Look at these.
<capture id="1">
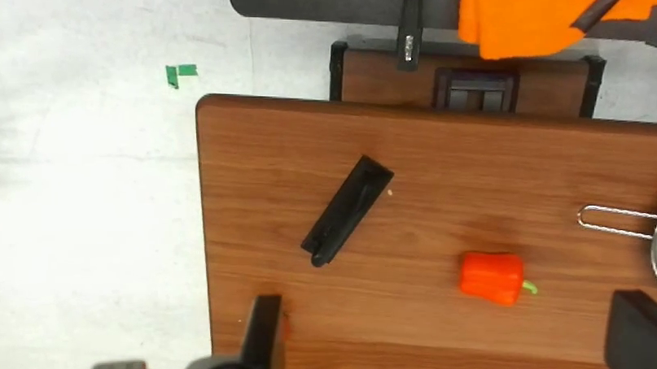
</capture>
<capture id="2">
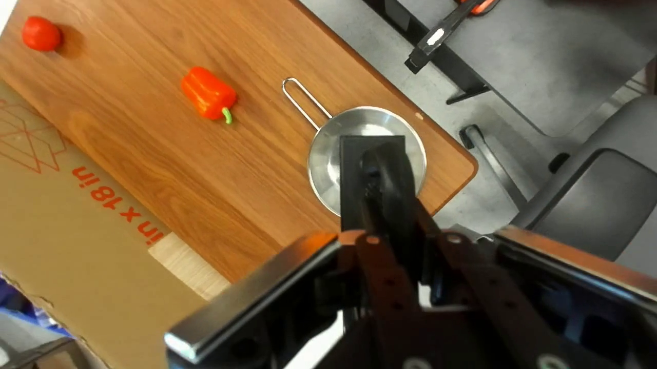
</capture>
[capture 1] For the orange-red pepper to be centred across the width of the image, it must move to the left.
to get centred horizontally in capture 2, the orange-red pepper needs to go right.
